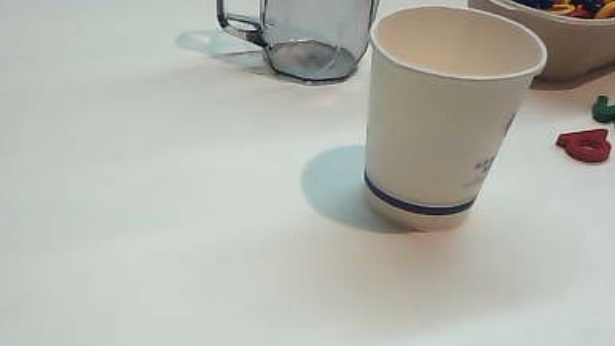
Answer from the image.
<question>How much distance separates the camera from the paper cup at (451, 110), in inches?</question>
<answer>11.5 in</answer>
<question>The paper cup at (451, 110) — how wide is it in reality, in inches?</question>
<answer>2.3 in</answer>
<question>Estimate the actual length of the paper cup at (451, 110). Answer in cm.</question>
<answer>10.2 cm</answer>
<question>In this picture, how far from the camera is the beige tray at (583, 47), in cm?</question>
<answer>44.5 cm</answer>
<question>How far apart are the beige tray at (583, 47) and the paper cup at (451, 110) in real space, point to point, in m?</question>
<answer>0.205 m</answer>
